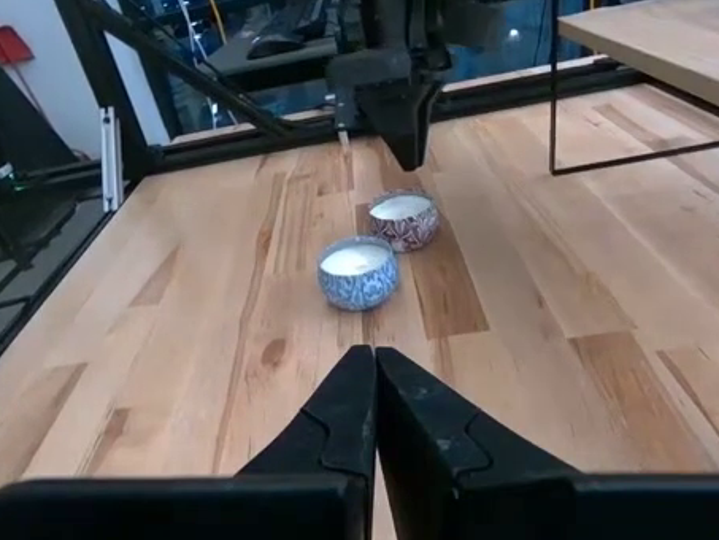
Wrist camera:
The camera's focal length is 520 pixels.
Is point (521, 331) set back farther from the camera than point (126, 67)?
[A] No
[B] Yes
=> A
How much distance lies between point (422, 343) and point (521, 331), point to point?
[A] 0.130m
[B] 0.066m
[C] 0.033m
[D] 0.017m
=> B
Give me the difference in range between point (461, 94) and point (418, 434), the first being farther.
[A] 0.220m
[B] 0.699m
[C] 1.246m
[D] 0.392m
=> B
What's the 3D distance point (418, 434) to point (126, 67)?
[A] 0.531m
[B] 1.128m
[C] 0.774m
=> C
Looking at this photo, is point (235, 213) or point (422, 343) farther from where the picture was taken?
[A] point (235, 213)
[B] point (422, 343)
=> A
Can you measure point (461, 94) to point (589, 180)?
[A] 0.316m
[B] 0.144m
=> A
